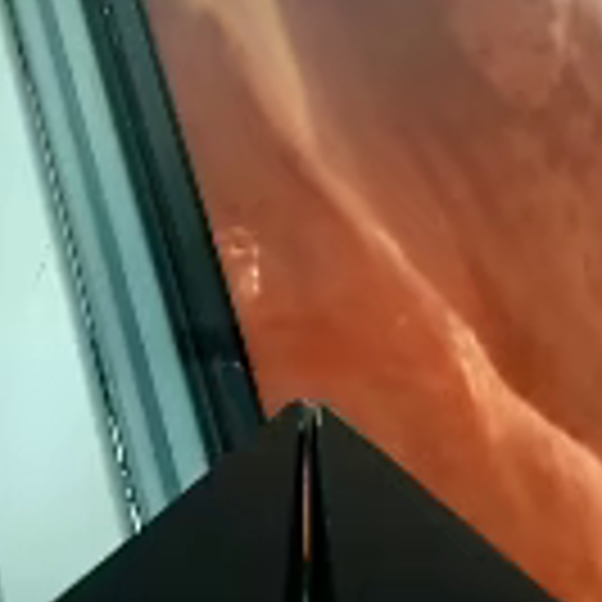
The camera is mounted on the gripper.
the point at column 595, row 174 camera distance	0.437 metres
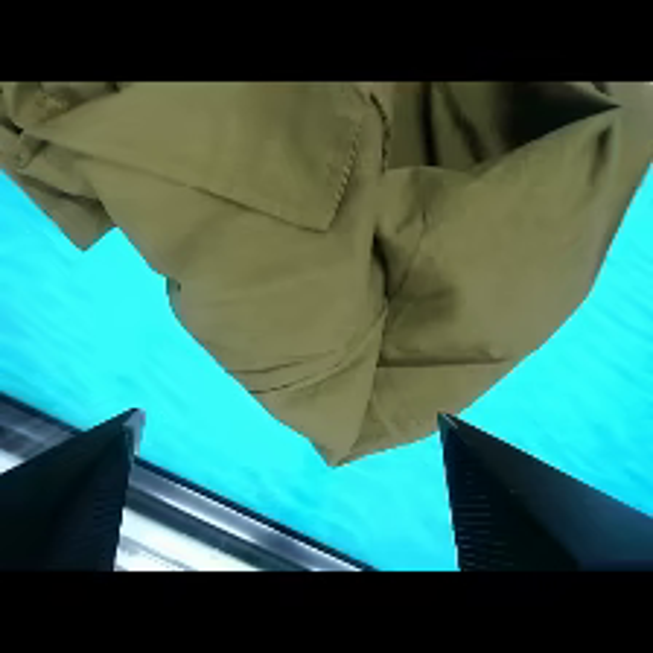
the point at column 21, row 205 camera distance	0.353 metres
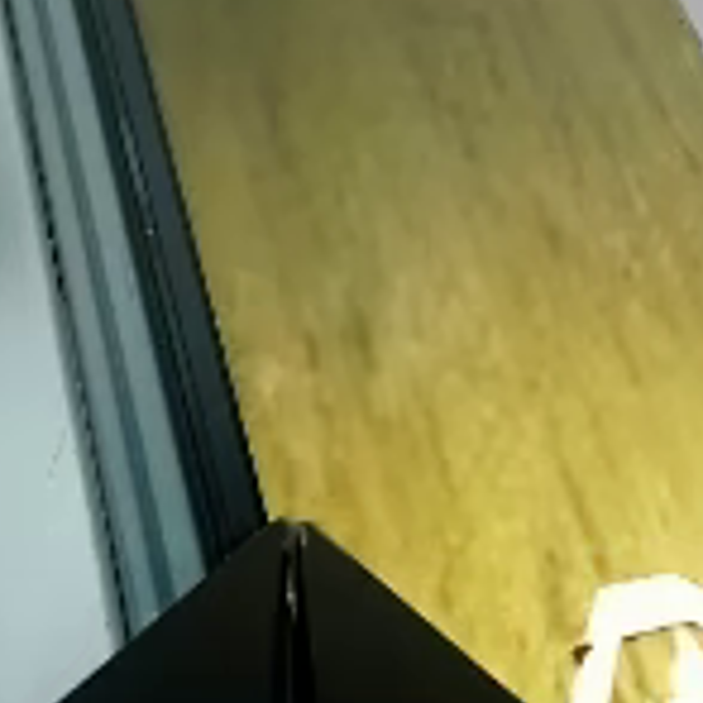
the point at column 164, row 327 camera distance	0.508 metres
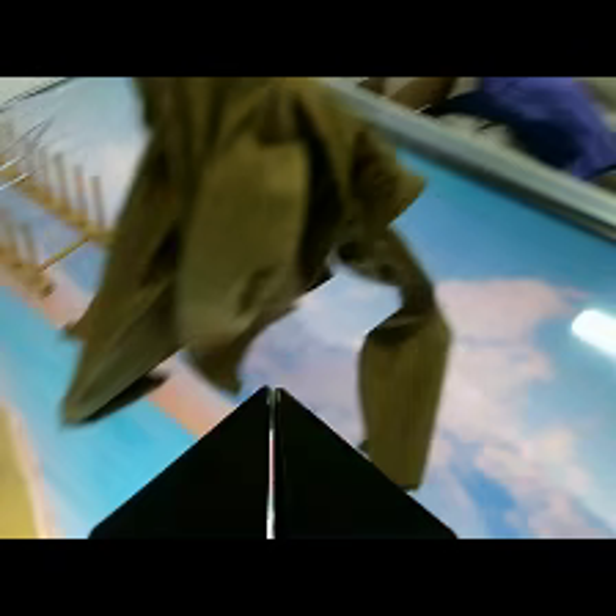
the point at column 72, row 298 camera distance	0.789 metres
